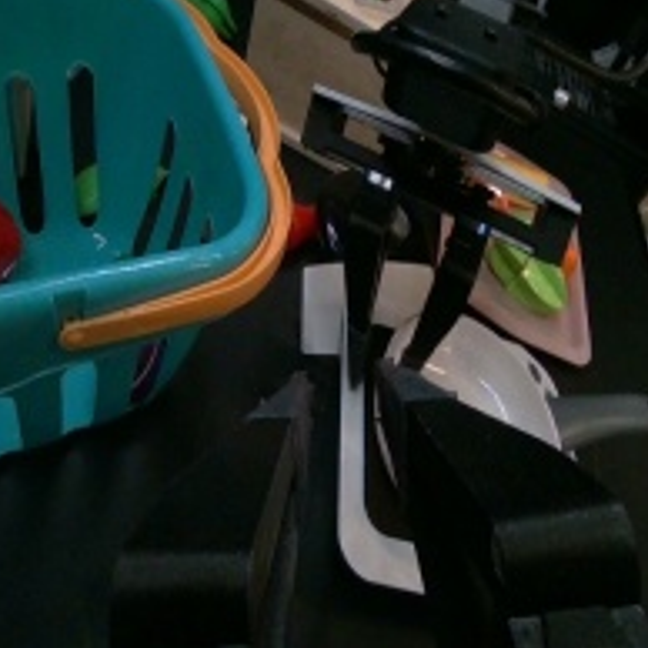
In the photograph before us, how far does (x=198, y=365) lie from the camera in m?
0.331

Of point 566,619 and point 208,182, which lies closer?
point 566,619

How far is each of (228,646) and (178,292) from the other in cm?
14.6

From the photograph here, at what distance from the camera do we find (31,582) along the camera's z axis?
25.1cm

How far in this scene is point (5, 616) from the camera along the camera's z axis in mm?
242

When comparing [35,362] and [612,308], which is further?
[612,308]

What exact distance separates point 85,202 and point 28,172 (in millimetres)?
35

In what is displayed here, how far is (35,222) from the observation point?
1.116 ft

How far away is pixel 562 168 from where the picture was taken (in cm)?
59.7

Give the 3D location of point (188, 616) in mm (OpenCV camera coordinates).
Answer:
(-18, 29, 70)

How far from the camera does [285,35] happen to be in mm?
433

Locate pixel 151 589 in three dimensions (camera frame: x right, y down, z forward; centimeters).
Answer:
(-2.3, 2.6, 7.0)

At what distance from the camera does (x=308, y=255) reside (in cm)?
40.5

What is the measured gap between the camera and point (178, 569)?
2.81 inches

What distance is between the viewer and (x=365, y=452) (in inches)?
11.84

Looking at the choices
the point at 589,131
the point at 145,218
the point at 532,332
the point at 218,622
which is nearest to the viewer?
the point at 218,622

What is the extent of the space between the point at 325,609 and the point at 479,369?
16.7 cm

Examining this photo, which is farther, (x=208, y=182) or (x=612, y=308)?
(x=612, y=308)

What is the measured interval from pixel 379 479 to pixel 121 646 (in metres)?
0.235

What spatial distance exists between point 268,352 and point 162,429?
0.263 ft

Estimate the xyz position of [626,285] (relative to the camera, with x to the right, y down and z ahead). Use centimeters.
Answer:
(30.7, -2.9, 52.2)

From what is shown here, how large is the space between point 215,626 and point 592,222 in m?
0.590

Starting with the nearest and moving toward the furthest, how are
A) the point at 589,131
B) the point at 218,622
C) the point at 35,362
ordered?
the point at 218,622
the point at 35,362
the point at 589,131
